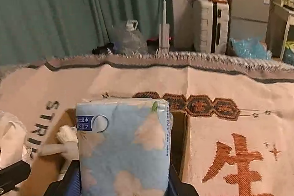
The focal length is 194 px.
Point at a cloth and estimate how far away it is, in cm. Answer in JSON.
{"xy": [1, 142], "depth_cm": 15.3}
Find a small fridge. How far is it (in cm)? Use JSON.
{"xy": [247, 8], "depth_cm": 122.0}
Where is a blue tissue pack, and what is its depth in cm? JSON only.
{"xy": [124, 159], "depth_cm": 10.1}
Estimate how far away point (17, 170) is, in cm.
14.2
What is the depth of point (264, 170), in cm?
29.2
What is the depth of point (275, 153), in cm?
30.6
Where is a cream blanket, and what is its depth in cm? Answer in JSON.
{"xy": [263, 156], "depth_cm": 31.1}
